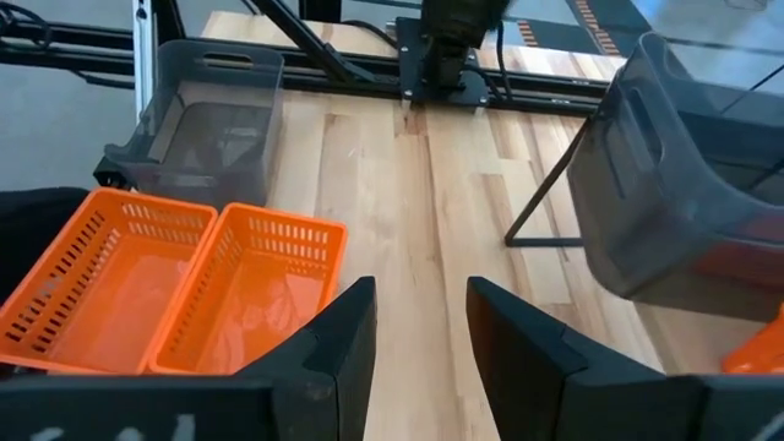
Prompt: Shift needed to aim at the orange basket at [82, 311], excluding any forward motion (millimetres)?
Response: The offset is 276 millimeters to the left and 137 millimeters down.

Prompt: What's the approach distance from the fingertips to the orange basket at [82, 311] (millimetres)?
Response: Looks like 196 millimeters.

